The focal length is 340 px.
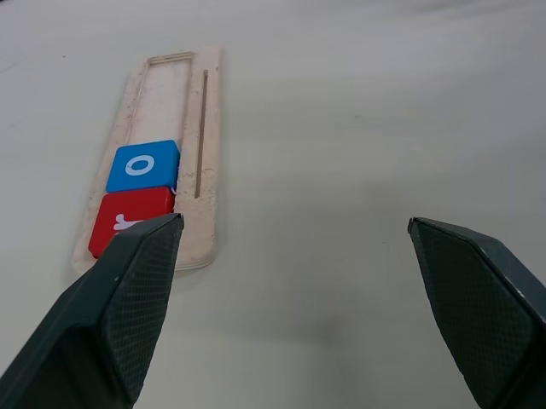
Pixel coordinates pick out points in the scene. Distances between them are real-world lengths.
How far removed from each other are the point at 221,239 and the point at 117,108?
0.14 m

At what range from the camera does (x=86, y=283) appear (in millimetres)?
62

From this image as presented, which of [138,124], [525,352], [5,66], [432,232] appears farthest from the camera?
[5,66]

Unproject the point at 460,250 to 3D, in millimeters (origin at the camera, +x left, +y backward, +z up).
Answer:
(-43, -76, -10)

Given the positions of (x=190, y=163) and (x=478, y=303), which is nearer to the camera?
(x=478, y=303)

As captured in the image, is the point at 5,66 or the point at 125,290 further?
the point at 5,66

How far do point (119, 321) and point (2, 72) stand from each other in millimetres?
334

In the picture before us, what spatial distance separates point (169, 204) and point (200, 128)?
63mm

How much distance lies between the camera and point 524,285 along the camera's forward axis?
6.2cm

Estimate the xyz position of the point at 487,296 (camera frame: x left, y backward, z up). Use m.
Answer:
(-0.043, -0.067, -0.018)

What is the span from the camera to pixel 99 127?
21.5 cm

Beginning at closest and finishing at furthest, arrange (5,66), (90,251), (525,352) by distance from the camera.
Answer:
(525,352) → (90,251) → (5,66)

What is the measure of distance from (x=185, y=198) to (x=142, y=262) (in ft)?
0.31

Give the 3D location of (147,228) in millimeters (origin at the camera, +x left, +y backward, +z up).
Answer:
(31, -81, -5)

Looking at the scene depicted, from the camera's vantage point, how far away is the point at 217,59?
0.812ft

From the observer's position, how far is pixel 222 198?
0.16 m

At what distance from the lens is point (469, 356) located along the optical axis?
0.237 feet

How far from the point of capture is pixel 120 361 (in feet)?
0.20

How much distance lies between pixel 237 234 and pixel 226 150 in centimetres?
5.7

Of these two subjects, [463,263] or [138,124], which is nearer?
[463,263]

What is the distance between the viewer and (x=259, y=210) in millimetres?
155

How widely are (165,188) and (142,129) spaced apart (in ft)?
0.23

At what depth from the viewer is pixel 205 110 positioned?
0.687 ft
